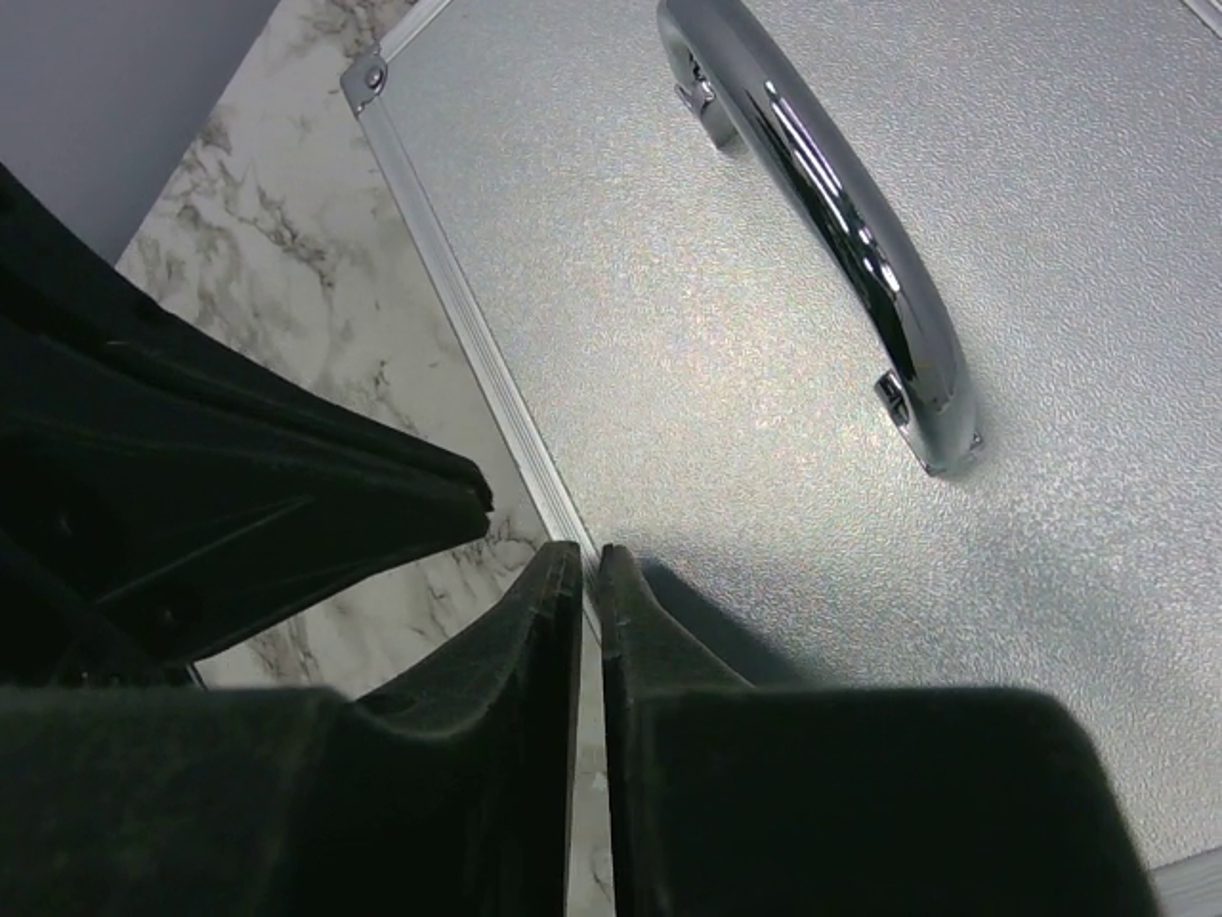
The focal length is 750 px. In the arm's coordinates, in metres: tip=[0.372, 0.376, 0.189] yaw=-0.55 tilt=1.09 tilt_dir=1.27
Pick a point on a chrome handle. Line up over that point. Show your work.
Chrome handle: pixel (745, 90)
Spot straight below the gripper: (607, 563)
Offset right in the picture ≈ 0.048 m
Offset up in the picture ≈ 0.060 m
Picture right, in the arm's axes = (cos(yaw), sin(yaw)) = (cos(-0.55), sin(-0.55)) = (0.853, -0.523)
Picture up, in the arm's axes = (-sin(yaw), cos(yaw)) = (0.523, 0.853)
Move = offset right · picture right + offset up · picture up = 0.048 · (0.853, -0.523) + 0.060 · (0.523, 0.853) = (0.072, 0.026) m
New position = tip + move = (0.372, 0.376) + (0.072, 0.026) = (0.444, 0.402) m
Distance to move = √(0.072² + 0.026²) = 0.077 m
Lined up to begin with (within 0.02 m)? 0.077 ≥ 0.02, so no
